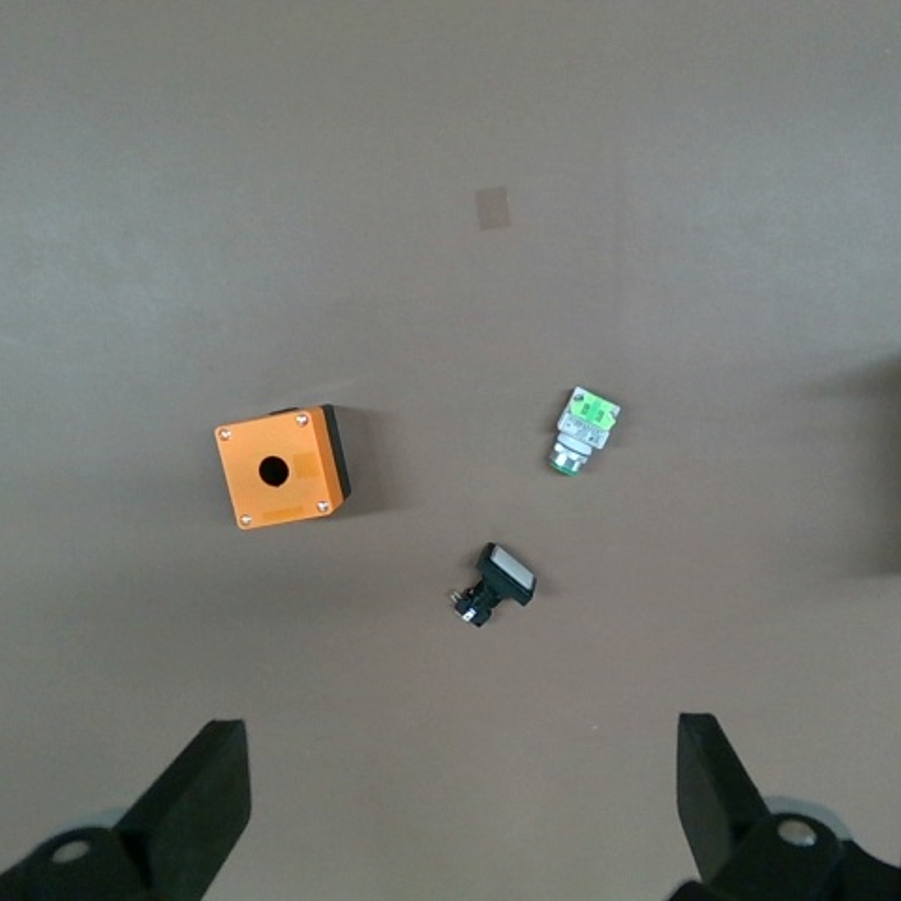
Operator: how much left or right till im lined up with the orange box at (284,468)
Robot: left by 157 millimetres
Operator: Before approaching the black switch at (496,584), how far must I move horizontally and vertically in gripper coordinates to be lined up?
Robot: left by 3 millimetres, down by 72 millimetres
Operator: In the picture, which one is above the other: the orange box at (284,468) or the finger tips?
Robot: the orange box at (284,468)
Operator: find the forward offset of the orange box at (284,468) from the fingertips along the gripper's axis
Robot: around 368 millimetres
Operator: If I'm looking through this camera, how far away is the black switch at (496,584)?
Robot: around 572 millimetres
